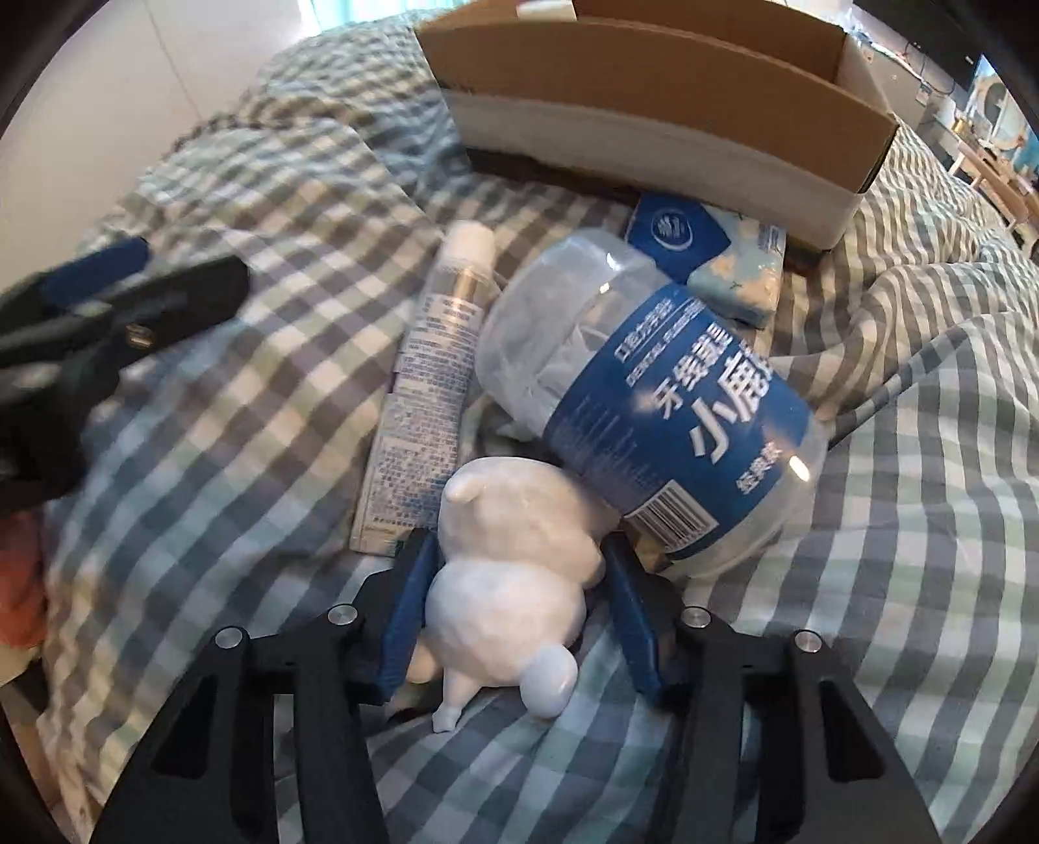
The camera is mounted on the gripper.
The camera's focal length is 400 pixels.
> With fake shallow focus locked on the nearest part of the scene, which of the white moulded animal figurine or the blue tissue pack would look crisper?
the white moulded animal figurine
> If I want to set a napkin beside the white moulded animal figurine on the side facing the blue tissue pack, which side of the white moulded animal figurine is that in the image, right or left?
right
> To set a block down between the blue tissue pack and the white moulded animal figurine in the image, which side of the white moulded animal figurine should it go on, left or right?
right
> Switching sharp focus from the blue tissue pack to the white moulded animal figurine, should the focus distance move farther or nearer?
nearer
> If your eyes travel down the frame, which of the slim white tube or the blue tissue pack is the final one they meet?
the slim white tube
